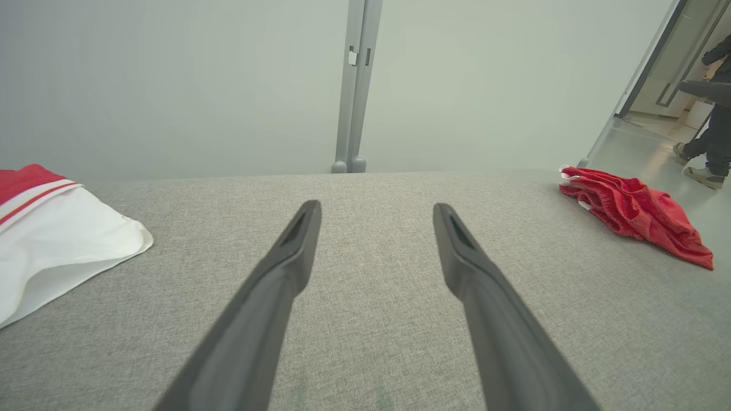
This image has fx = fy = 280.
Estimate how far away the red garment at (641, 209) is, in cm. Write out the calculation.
True span ≈ 6.2 cm
Edge pixels: (631, 237), (649, 188)
Span in the image = √((649 − 631)² + (237 − 188)²) = 52 px
Distance = focal length × true span ÷ span in the image = 280 × 6.2 ÷ 52 = 33.4 cm
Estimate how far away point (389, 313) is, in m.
0.195
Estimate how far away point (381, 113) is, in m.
0.671
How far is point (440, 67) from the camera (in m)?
0.653
